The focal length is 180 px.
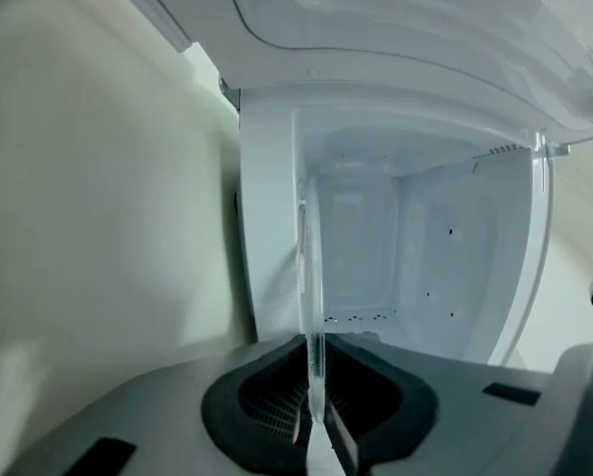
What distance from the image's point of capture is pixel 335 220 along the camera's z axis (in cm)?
29.0

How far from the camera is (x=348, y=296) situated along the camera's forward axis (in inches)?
12.20

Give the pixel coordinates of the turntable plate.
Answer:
[310,299]

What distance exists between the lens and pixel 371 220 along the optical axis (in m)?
0.282

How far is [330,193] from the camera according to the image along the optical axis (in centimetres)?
28.1

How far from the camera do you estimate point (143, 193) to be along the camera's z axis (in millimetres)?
80

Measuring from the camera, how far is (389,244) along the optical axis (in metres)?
0.284

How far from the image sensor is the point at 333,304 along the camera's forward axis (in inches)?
12.47

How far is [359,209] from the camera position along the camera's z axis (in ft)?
0.922
